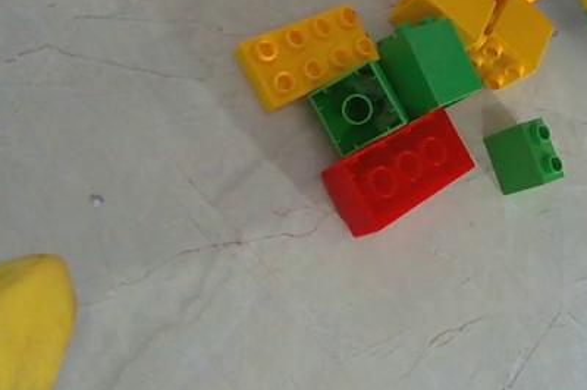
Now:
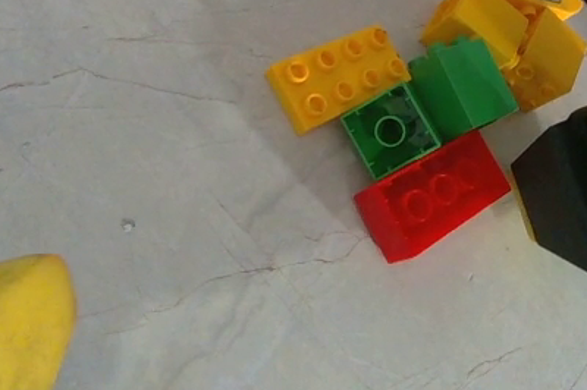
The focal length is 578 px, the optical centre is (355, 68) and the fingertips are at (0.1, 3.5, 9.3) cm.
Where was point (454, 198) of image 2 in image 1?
[418, 175]
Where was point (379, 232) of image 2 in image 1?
[345, 207]
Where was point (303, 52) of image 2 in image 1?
[272, 30]
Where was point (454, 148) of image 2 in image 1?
[419, 126]
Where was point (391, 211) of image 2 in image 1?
[357, 187]
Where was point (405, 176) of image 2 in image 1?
[371, 153]
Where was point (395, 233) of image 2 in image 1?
[360, 208]
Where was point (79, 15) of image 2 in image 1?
out of view
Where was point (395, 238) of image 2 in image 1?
[361, 213]
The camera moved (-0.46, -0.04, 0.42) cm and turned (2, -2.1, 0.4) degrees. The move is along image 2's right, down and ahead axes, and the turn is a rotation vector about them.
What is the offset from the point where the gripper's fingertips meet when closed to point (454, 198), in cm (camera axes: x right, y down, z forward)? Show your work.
In image 1: (418, 175)
Lens distortion: small
Without the rotation = (418, 175) rotated by (-2, 2.1, -0.4) degrees = (441, 196)
Parallax in x = 441 - 454 = -13 px
Pixels from centre = 441 - 355 = 86 px
Depth = (focal length * move right - pixels from centre * move ahead) / parallax = (578 * (-0.46) - 86 * 0.42) / (-13) = (-265.88 - 36.12) / (-13) = -302 / (-13) = 23.2 cm
Right of the camera = (x - centre x) * depth / focal length = (454 - 355) * 23.2 / 578 = 4.0 cm
Down from the camera = (y - centre y) * depth / focal length = (198 - 68) * 23.2 / 578 = 5.2 cm
Offset = (right, down, depth) - fingertips = (4.0, 5.2, 23.2) - (0.1, 3.5, 9.3) = (3.9, 1.7, 13.9) cm
Between the fingers? no
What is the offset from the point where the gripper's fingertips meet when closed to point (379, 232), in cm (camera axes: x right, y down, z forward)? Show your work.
In image 1: (345, 207)
Lens distortion: small
Without the rotation = (345, 207) rotated by (-2, 2.1, -0.4) degrees = (367, 229)
Parallax in x = 367 - 379 = -12 px
Pixels from centre = 367 - 355 = 12 px
Depth = (focal length * move right - pixels from centre * move ahead) / parallax = (578 * (-0.46) - 12 * 0.42) / (-12) = (-265.88 - 5.04) / (-12) = -270.92 / (-12) = 22.6 cm
Right of the camera = (x - centre x) * depth / focal length = (379 - 355) * 22.6 / 578 = 0.9 cm
Down from the camera = (y - centre y) * depth / focal length = (232 - 68) * 22.6 / 578 = 6.4 cm
Offset = (right, down, depth) - fingertips = (0.9, 6.4, 22.6) - (0.1, 3.5, 9.3) = (0.8, 2.9, 13.3) cm
Between the fingers? no
